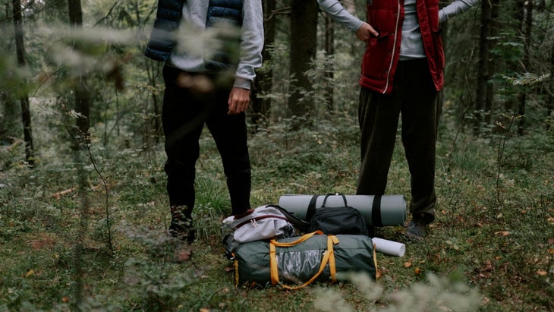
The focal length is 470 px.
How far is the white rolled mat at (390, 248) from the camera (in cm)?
323.6
